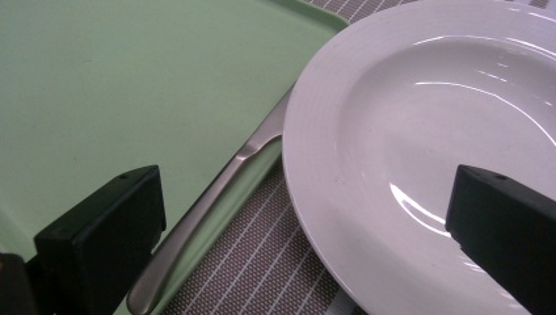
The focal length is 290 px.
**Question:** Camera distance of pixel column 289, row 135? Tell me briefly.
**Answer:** That's 6.3 inches.

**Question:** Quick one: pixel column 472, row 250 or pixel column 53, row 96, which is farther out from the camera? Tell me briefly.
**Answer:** Looks like pixel column 53, row 96.

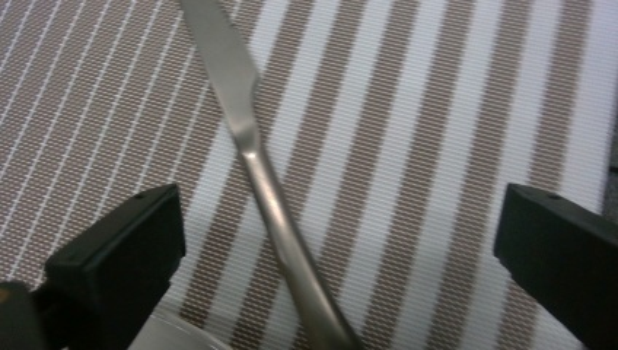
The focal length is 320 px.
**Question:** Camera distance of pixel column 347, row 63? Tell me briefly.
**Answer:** That's 5.3 inches.

